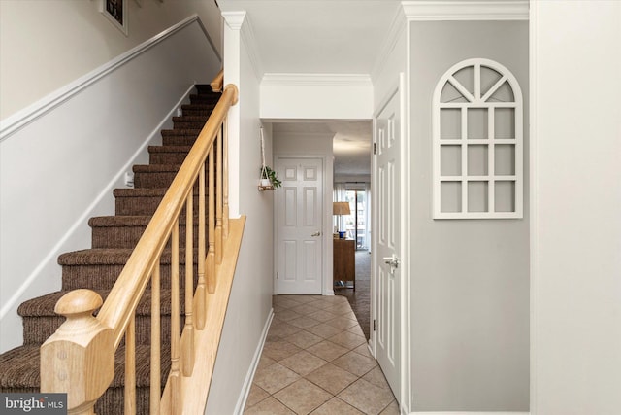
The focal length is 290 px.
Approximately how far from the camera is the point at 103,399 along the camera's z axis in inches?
41.6

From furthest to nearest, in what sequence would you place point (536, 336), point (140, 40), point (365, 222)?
point (365, 222) > point (140, 40) > point (536, 336)

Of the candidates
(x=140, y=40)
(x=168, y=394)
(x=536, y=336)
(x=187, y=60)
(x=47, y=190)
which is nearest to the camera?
(x=536, y=336)

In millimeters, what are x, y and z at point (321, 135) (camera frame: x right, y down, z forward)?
(164, -1057, 4332)

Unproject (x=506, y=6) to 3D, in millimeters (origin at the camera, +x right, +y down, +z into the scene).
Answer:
(1053, -1077, 1577)

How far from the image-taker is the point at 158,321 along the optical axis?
0.83 m

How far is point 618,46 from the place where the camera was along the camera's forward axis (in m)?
0.50

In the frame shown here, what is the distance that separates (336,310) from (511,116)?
276 cm

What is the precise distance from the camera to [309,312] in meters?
3.52

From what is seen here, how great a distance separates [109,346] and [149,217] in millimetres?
1362

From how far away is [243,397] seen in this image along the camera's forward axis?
5.91 feet

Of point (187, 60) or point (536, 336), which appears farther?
point (187, 60)

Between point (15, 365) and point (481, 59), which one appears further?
point (481, 59)

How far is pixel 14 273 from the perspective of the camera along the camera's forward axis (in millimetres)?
1324

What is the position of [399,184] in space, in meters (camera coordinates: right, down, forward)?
(0.53, -0.14, 1.76)

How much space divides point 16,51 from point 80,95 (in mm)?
382

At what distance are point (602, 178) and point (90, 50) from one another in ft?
8.05

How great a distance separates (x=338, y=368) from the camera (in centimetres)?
224

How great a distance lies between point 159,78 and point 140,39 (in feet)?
1.15

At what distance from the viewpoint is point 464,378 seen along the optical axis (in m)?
1.62

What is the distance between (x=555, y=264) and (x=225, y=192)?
1.40 meters

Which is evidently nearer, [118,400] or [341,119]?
[118,400]

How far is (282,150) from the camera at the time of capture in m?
4.29
